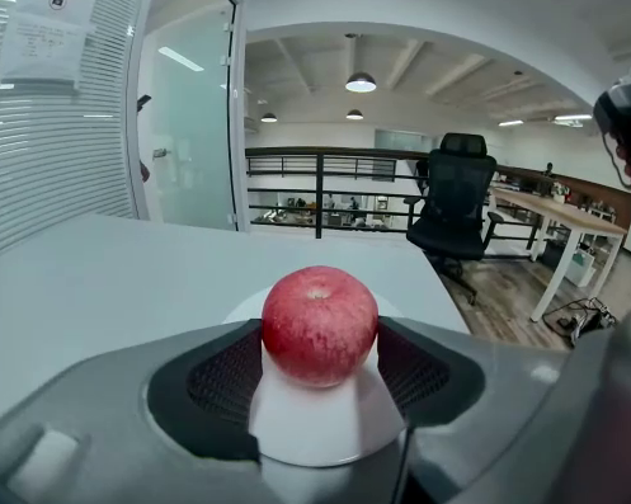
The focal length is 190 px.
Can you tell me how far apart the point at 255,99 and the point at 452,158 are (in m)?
5.17

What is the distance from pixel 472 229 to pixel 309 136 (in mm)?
6045

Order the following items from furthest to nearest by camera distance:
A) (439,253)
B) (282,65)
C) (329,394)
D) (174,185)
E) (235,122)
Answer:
(282,65)
(174,185)
(235,122)
(439,253)
(329,394)

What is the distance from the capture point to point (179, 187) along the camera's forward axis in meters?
1.63

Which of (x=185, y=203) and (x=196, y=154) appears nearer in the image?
(x=196, y=154)

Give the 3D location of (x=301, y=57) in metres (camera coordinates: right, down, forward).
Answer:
(-0.426, -4.799, 3.364)

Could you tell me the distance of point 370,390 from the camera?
0.10 metres

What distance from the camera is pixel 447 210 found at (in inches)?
50.71

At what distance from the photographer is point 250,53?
9.892 ft

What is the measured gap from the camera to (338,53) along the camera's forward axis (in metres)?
3.20

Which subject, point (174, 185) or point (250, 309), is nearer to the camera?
point (250, 309)

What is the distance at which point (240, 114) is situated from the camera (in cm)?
136.7

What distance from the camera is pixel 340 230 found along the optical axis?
2.12 metres

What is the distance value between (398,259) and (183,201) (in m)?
2.11

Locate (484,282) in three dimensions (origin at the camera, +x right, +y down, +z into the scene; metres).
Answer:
(1.479, 0.316, 1.360)

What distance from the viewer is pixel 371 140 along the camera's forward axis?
5.50 meters

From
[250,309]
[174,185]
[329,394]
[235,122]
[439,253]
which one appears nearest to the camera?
[329,394]

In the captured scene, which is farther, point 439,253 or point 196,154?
point 196,154

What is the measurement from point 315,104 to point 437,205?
19.396ft

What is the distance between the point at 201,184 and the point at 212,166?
21.9 cm

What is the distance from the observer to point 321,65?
12.163 feet

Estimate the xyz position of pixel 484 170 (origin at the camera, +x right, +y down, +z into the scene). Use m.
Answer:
(1.243, -0.564, 1.034)

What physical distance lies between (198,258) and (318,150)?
5.589ft
